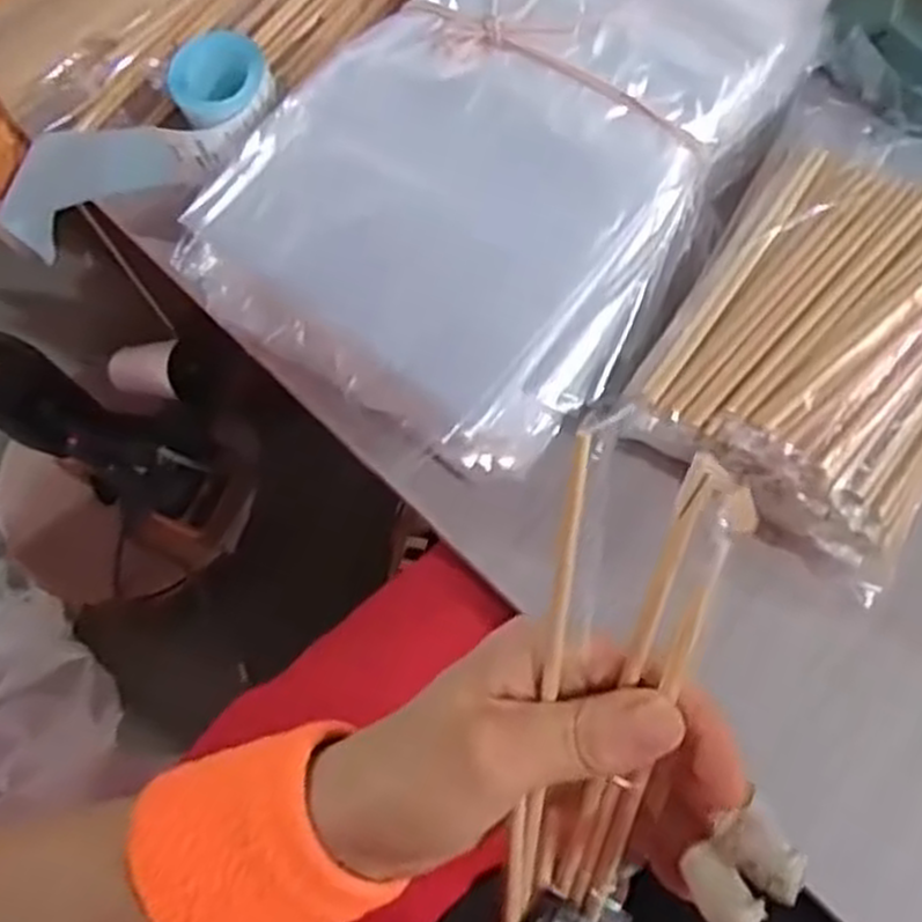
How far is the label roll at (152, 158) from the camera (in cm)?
56.8
